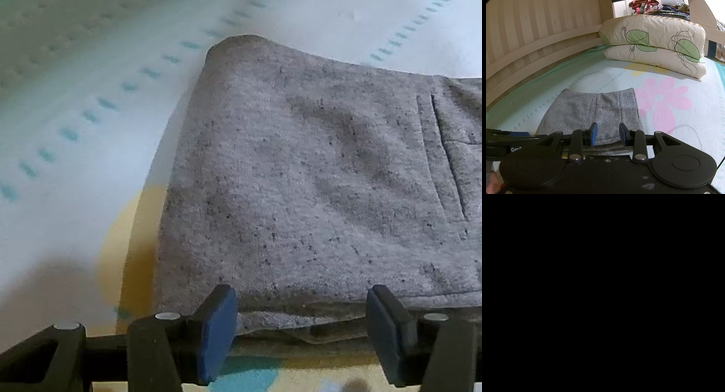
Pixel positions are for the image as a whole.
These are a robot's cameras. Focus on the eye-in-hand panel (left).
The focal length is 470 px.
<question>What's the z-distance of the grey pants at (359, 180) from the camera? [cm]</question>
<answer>~27.9 centimeters.</answer>
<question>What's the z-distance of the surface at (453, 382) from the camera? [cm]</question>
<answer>~6.9 centimeters.</answer>
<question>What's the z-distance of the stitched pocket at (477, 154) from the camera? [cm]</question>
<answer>~28.0 centimeters.</answer>
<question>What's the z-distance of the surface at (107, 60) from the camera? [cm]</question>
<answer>~42.3 centimeters.</answer>
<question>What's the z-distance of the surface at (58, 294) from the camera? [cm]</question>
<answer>~26.3 centimeters.</answer>
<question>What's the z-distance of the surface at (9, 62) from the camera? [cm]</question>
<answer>~44.6 centimeters.</answer>
